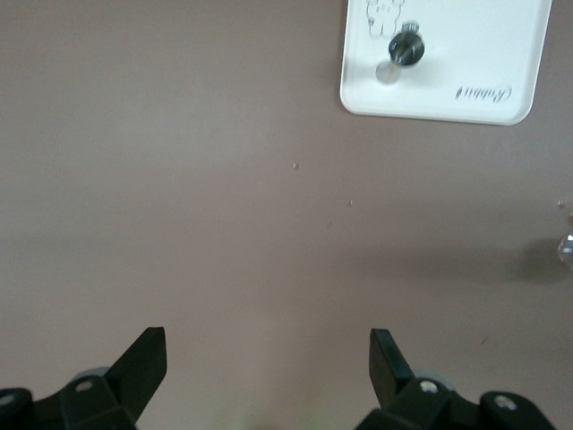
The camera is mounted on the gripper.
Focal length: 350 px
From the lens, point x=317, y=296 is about 638 mm away.
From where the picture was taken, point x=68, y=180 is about 631 mm away.
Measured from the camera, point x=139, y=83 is 595 mm away.
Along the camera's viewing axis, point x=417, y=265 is 617 mm out.
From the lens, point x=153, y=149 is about 612 mm away.
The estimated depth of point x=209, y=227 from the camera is 629 mm.
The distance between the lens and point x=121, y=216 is 636 mm.
